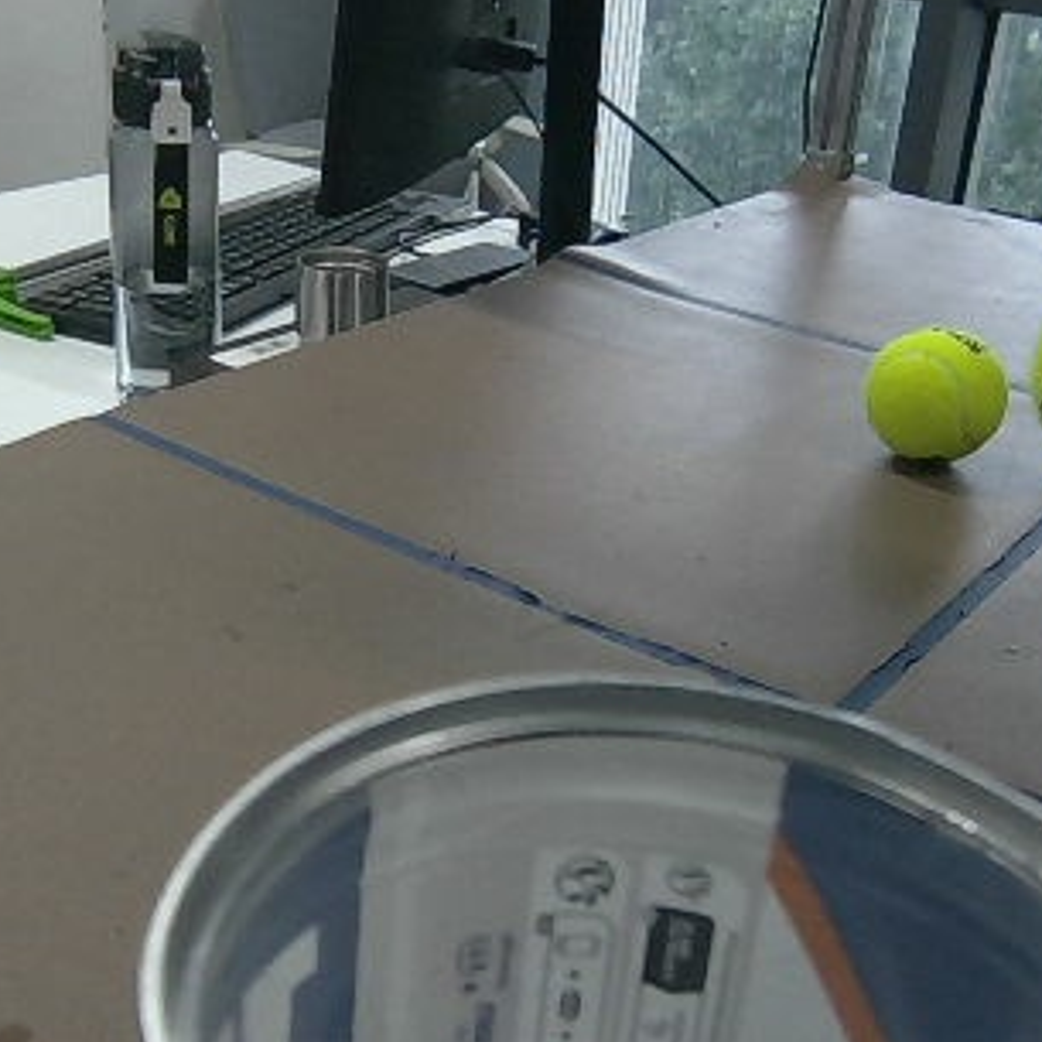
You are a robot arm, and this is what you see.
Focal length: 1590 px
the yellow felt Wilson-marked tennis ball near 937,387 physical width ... 6.5 centimeters.
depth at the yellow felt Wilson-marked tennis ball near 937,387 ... 75.5 centimeters.
